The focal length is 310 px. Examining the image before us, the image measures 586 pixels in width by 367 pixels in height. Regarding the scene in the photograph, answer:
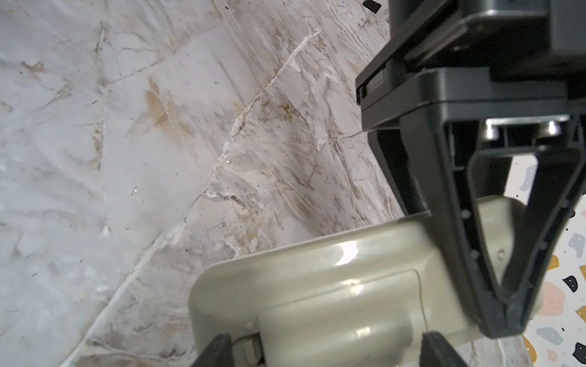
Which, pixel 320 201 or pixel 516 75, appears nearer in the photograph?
pixel 516 75

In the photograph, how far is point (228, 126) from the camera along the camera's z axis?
1.016 feet

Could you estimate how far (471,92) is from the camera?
0.266 ft

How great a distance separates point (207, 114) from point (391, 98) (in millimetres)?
227

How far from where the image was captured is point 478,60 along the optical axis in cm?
8.5

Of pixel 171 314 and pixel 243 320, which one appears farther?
pixel 171 314

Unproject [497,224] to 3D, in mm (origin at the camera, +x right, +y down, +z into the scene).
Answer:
(77, 14, 108)

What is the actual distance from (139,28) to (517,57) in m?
0.31

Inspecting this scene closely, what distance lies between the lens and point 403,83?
9.5cm

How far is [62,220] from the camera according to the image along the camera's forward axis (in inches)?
8.10

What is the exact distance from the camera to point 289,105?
14.86 inches

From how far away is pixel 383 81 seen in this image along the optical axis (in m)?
0.11

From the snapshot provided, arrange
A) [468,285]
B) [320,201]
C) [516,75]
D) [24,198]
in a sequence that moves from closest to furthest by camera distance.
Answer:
[516,75], [468,285], [24,198], [320,201]

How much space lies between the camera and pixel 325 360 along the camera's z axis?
0.335 feet

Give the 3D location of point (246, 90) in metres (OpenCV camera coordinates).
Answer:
(-0.048, -0.095, 0.343)

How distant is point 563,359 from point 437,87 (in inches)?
28.34

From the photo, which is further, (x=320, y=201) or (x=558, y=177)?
(x=320, y=201)

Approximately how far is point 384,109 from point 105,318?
19.4 cm

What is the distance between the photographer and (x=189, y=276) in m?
0.24

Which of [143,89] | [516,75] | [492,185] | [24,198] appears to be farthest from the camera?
[143,89]

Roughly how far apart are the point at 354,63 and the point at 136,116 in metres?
0.39

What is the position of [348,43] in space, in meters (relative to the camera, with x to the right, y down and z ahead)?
(0.103, -0.239, 0.550)

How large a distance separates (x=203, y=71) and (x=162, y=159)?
0.344 ft
